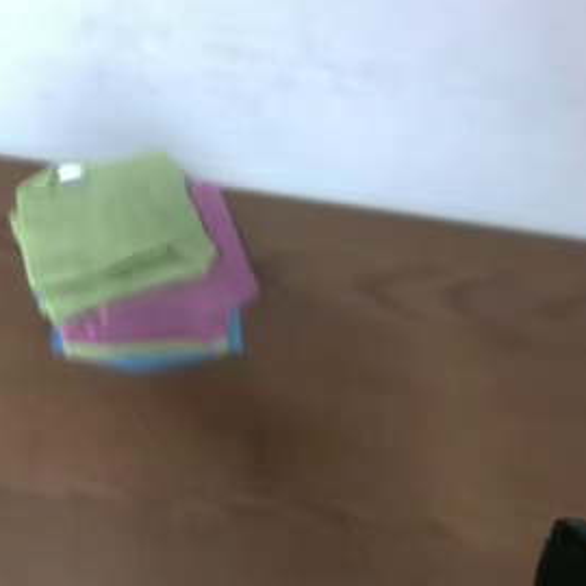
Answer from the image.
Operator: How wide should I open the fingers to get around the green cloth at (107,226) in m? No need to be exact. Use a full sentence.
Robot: The estimated width of the green cloth at (107,226) is 0.14 m.
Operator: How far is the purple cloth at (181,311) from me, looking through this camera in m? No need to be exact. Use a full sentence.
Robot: The distance between the camera and the purple cloth at (181,311) comes out to 0.59 m.
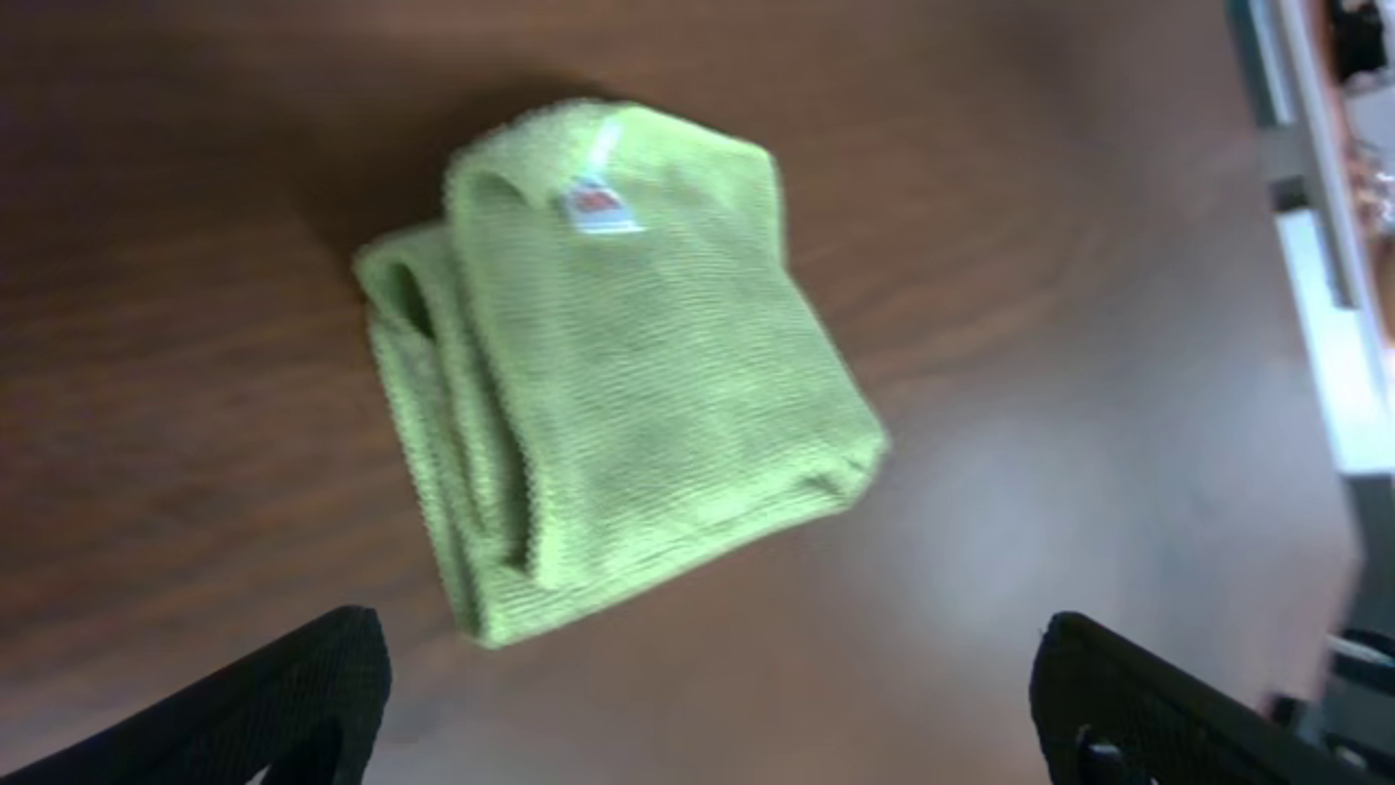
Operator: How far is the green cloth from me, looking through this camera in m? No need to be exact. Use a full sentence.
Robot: The distance between the camera and the green cloth comes out to 0.18 m.
